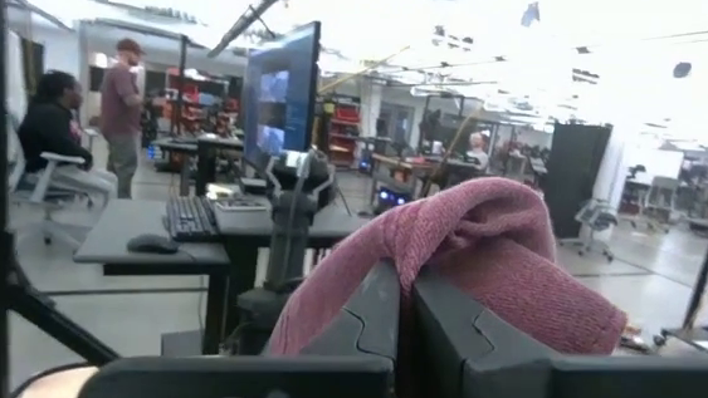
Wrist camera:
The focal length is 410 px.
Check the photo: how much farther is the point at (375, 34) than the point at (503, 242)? about 4.60 m
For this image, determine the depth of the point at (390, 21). about 4.68 m
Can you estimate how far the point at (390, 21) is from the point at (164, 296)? about 3.73 m
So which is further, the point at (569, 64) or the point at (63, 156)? the point at (569, 64)
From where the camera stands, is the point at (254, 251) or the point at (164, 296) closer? the point at (254, 251)
